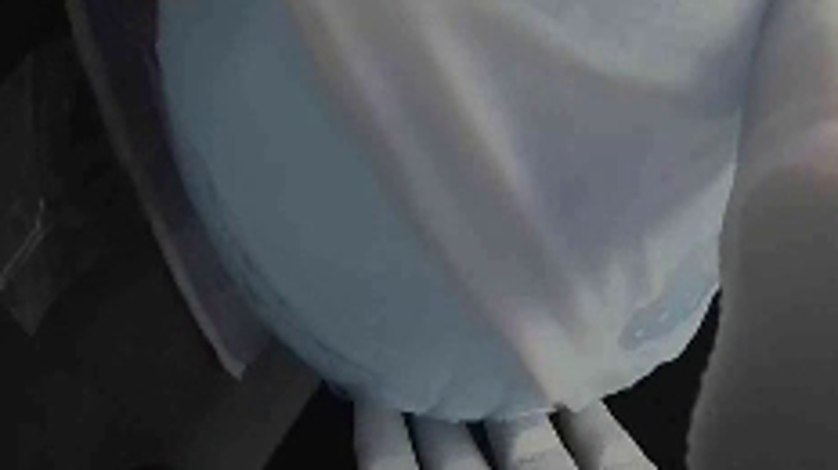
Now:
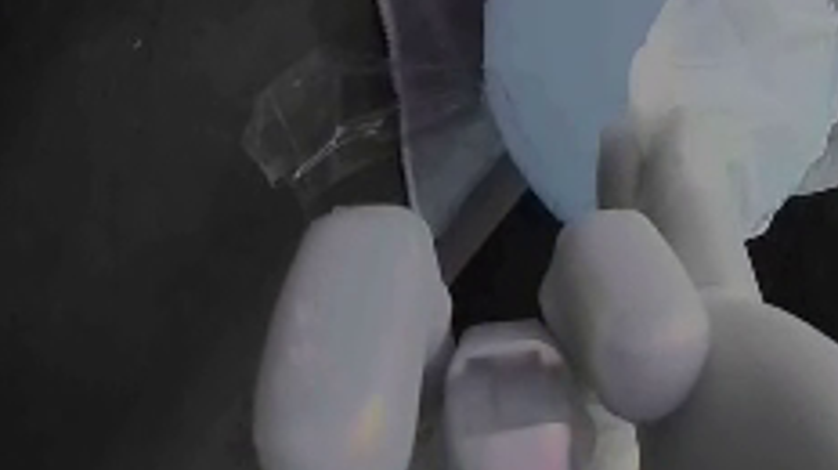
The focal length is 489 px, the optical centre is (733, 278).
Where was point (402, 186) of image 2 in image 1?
[176, 292]
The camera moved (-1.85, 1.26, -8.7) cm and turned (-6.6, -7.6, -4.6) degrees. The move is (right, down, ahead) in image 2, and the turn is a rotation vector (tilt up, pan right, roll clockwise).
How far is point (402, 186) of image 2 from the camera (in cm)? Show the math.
Match in image 1: (176, 292)
Lens distortion: too large to triangulate
Depth ≈ 22.8 cm
